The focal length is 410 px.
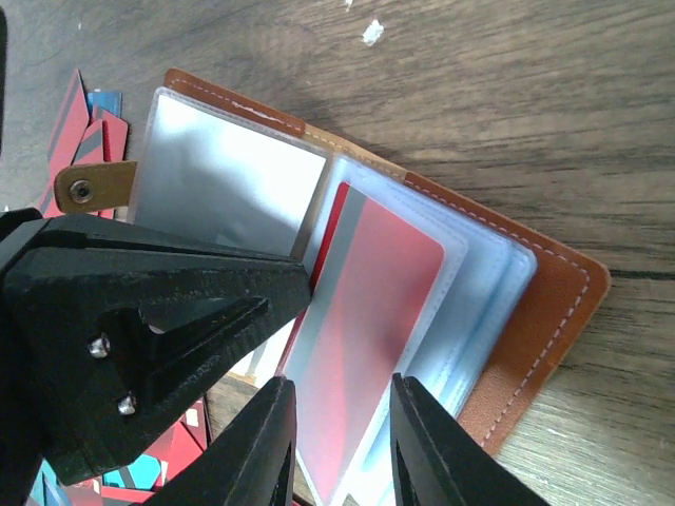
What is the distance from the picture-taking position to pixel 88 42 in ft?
0.924

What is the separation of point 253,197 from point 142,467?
0.198 m

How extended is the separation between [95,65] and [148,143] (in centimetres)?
18.5

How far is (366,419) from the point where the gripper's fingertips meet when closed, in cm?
1.9

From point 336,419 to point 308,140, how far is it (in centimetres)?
8.9

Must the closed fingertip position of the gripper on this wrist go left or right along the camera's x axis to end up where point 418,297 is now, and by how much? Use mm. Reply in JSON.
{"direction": "right", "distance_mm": 18}

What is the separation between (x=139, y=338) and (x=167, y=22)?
169 mm

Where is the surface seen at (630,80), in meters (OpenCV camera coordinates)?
(0.064, -0.038, 0.089)

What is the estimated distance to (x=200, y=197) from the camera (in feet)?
0.477

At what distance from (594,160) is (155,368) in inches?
5.42

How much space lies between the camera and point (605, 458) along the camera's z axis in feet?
0.309

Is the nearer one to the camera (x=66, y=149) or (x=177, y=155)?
(x=177, y=155)

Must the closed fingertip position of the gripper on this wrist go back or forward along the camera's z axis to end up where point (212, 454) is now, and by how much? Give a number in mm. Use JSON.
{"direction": "back", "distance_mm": 35}

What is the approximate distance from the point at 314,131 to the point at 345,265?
4.9 cm

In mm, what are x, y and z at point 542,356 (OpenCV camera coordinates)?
(48, 24, 95)

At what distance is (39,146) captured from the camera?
0.358 metres

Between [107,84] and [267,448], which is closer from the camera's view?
[267,448]

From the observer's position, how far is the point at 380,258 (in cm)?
11.1

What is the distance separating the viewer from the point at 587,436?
96 mm

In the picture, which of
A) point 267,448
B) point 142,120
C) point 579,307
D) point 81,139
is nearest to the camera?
point 267,448

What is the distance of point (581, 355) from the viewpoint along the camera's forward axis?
0.097 m

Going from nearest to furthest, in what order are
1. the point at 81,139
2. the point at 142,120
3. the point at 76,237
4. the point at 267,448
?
the point at 267,448
the point at 76,237
the point at 142,120
the point at 81,139

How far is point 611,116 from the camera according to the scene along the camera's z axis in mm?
91

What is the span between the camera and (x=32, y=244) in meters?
0.111

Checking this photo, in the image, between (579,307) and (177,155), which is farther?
(177,155)

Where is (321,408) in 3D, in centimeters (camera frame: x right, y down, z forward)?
(-0.4, 4.8, 12.6)

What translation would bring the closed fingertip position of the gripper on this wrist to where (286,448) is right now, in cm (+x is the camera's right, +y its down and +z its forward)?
(-1.2, 0.9, -0.5)
